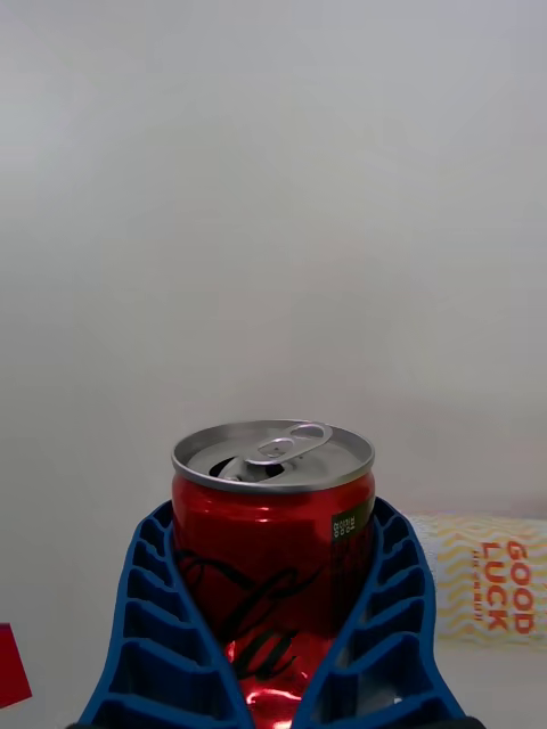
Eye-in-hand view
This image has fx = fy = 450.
depth from camera for the spot at pixel (456, 178)
Use cm. Round it. Don't use digits. Answer: twenty-six centimetres
What's the distance from my viewpoint to the spot at pixel (415, 352), in cm? Round it. Don't use digits. Answer: twenty-four centimetres
In the actual world, the spot at pixel (335, 96) is how far from the spot at pixel (441, 510), in cm? Round it. Don't use digits. Answer: twenty-four centimetres
Q: distance between the spot at pixel (456, 178) and the spot at pixel (55, 332), in cm? Round it. Don't use digits. Answer: twenty-four centimetres
What's the distance from my viewpoint to the spot at pixel (195, 13), in cm? Round it. Don't use digits. Answer: twenty-seven centimetres
